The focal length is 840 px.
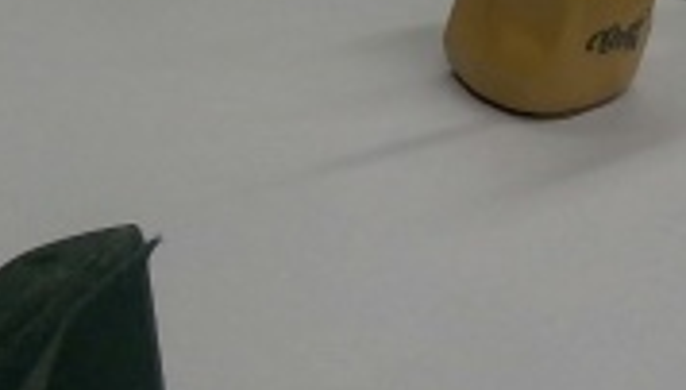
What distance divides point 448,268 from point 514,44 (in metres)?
0.107

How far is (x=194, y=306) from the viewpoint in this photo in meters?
0.227

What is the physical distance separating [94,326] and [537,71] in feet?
0.837

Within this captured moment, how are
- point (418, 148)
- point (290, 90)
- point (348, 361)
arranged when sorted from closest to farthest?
point (348, 361) → point (418, 148) → point (290, 90)

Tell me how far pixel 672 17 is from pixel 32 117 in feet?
1.007

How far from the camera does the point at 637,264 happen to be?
0.248 meters

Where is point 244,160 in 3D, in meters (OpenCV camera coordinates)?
(-0.031, -0.011, 0.288)

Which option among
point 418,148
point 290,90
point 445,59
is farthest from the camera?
point 445,59

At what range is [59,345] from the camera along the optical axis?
7.3 centimetres

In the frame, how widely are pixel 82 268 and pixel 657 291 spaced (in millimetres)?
196

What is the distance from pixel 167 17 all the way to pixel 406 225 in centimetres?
17.7

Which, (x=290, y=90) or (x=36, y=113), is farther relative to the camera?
(x=290, y=90)

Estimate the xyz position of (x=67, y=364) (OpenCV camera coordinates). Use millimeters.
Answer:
(-22, 14, 74)

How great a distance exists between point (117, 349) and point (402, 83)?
271 mm

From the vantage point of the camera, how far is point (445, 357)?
0.700ft

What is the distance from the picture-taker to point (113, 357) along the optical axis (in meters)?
0.081

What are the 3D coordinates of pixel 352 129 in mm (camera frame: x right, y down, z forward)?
(5, -24, 310)

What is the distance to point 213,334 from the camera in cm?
21.9

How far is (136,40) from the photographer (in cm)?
36.2

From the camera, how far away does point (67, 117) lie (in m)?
0.307

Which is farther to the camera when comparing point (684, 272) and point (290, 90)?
point (290, 90)

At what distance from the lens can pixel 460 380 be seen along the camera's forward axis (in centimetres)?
20.7
